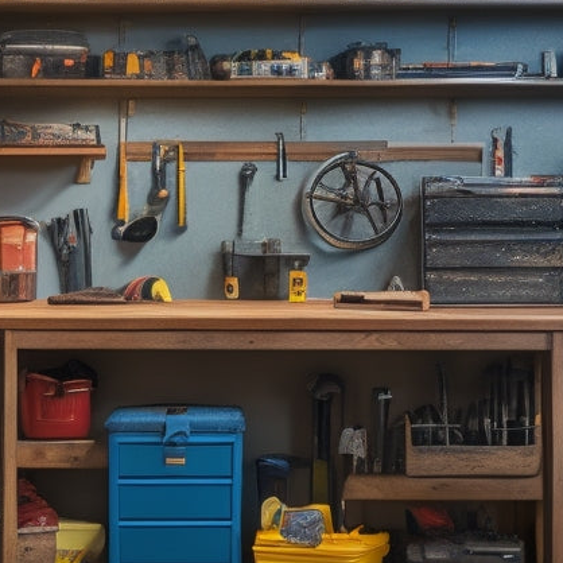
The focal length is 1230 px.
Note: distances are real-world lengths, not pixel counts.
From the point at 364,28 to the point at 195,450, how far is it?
1.90m

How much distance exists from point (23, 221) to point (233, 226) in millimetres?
854

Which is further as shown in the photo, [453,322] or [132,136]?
[132,136]

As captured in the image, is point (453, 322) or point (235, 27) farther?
point (235, 27)

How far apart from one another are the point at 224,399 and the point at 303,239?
749mm

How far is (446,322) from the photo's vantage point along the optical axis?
4338 mm

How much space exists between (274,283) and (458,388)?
887 mm

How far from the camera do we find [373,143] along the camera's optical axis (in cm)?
514

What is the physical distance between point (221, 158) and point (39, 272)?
898mm

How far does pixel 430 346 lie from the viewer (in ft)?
14.3

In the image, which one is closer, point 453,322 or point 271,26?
point 453,322

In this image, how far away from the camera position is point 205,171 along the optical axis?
518cm

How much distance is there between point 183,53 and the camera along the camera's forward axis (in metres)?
5.07

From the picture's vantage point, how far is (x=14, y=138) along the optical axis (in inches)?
198

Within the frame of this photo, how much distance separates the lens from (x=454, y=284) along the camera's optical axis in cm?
474

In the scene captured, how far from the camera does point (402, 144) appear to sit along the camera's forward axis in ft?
16.8

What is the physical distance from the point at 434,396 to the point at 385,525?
1.86 feet

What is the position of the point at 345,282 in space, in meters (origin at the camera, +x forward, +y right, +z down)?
(5.19, 0.27, 0.00)

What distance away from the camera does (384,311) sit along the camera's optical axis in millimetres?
4517

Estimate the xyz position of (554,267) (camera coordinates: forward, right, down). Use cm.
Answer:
(473, 106, -5)

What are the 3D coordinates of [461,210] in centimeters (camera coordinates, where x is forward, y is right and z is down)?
(474, 70, -27)
